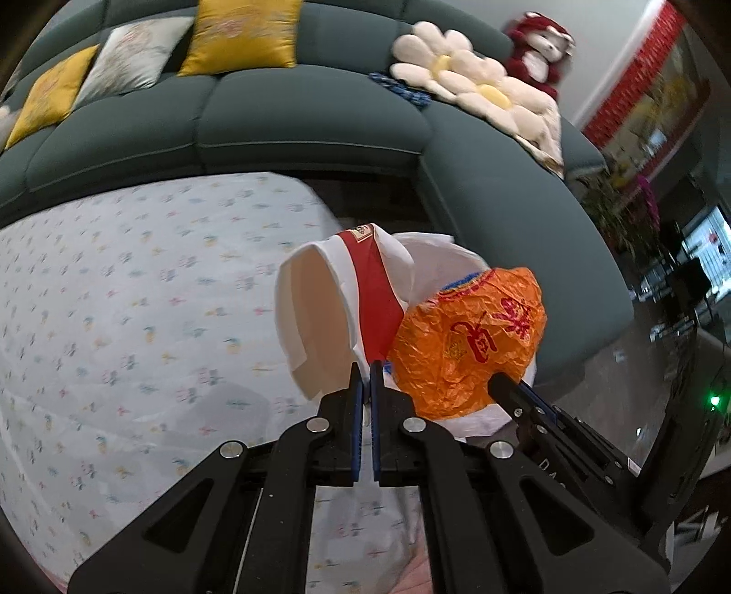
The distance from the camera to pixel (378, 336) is 13.9 cm.
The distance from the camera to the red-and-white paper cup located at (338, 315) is 13.1 cm.
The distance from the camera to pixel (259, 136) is 62.1 cm.
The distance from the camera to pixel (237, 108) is 57.4 cm.
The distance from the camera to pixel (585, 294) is 59.1 cm.
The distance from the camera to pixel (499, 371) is 17.0 cm.
